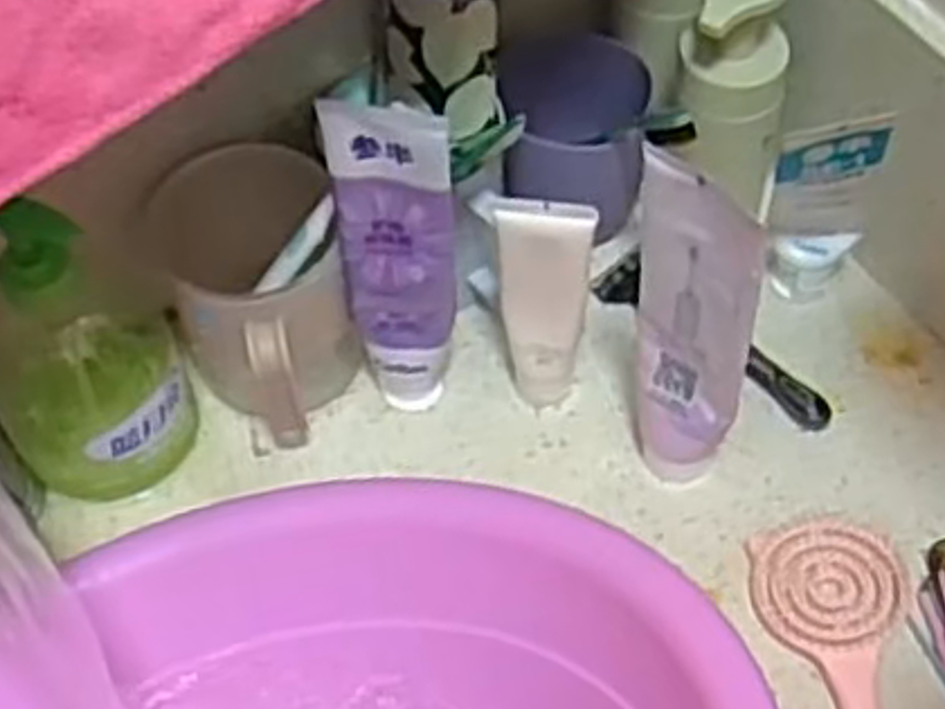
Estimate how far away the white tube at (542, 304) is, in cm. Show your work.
Opposite edges: (551, 202), (532, 407)
Real size ≈ 9.5 cm
Size in the image = √((551 − 532)² + (407 − 202)²) = 206 px
Focal length ≈ 1410 px
Distance from the camera = focal length × real size ÷ size in the image = 1410 × 9.5 ÷ 206 = 65.0 cm
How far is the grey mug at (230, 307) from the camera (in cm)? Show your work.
Opposite edges: (228, 144), (286, 448)
Real size ≈ 14.7 cm
Size in the image = √((286 − 228)² + (448 − 144)²) = 309 px
Distance from the camera = focal length × real size ÷ size in the image = 1410 × 14.7 ÷ 309 = 67.1 cm
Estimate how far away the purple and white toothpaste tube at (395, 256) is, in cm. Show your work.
Opposite edges: (377, 104), (428, 408)
Real size ≈ 13.9 cm
Size in the image = √((428 − 377)² + (408 − 104)²) = 308 px
Distance from the camera = focal length × real size ÷ size in the image = 1410 × 13.9 ÷ 308 = 63.6 cm
